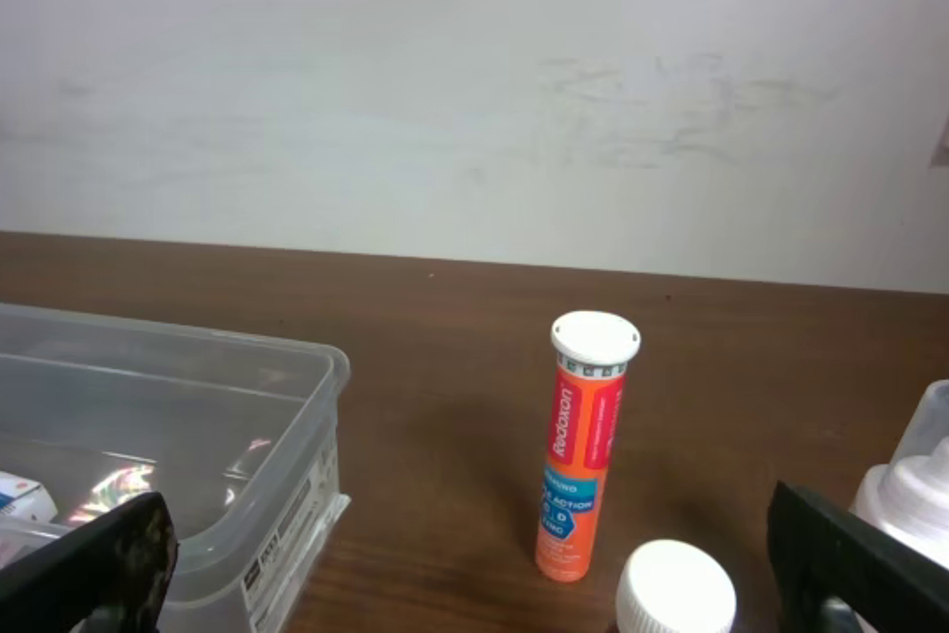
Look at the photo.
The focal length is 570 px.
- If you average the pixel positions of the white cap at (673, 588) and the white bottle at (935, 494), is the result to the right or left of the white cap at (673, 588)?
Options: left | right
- right
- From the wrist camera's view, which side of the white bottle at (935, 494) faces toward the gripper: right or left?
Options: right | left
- left
